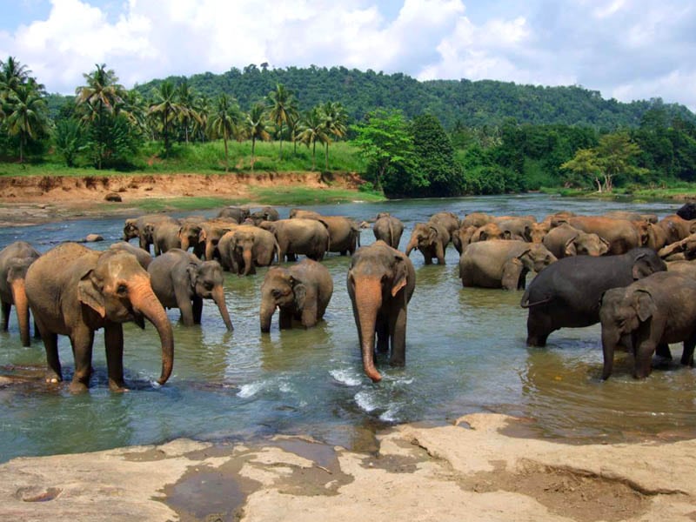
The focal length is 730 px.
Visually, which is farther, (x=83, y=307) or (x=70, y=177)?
(x=70, y=177)

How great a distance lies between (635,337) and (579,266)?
1831 millimetres

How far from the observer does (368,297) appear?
8234 millimetres

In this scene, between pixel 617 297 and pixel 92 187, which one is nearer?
pixel 617 297

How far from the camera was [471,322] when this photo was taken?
13.3 meters

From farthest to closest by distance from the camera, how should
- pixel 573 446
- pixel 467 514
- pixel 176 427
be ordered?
1. pixel 176 427
2. pixel 573 446
3. pixel 467 514

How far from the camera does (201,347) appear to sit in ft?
37.7

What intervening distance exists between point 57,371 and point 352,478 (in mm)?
4967

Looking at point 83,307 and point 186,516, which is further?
point 83,307

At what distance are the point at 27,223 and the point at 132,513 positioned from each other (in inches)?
1551

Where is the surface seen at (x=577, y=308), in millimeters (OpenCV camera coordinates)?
(3215, 665, 10266)

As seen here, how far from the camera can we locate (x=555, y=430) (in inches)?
290

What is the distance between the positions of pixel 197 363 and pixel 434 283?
8.89 m

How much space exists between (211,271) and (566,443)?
281 inches

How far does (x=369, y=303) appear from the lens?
27.0 ft

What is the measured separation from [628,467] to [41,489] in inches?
174

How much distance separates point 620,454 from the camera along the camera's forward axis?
6020mm

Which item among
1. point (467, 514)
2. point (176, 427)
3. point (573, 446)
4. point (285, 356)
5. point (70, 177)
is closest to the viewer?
point (467, 514)

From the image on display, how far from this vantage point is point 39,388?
8.95m

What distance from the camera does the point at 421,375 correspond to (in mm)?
9547

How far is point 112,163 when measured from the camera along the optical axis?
63.4 meters

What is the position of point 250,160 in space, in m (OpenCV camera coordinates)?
(-10.09, -10.36, 75.44)

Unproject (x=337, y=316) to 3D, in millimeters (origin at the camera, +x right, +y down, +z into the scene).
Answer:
(-189, 1044, 13836)
